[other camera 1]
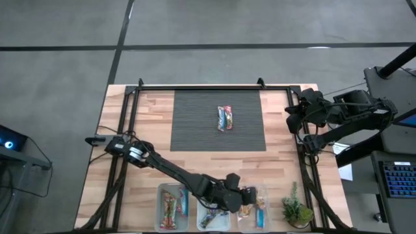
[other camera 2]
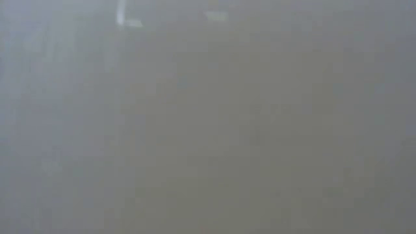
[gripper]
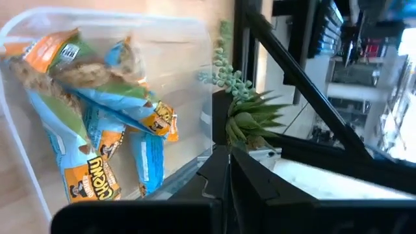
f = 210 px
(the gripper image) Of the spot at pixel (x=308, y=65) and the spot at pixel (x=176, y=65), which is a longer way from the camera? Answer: The spot at pixel (x=308, y=65).
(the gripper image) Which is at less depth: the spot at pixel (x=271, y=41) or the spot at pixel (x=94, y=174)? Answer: The spot at pixel (x=94, y=174).
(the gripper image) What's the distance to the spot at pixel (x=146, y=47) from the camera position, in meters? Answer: 0.224m.
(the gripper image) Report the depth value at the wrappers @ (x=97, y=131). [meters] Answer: 0.166m.
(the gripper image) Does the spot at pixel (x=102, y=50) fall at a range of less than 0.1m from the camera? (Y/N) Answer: N.
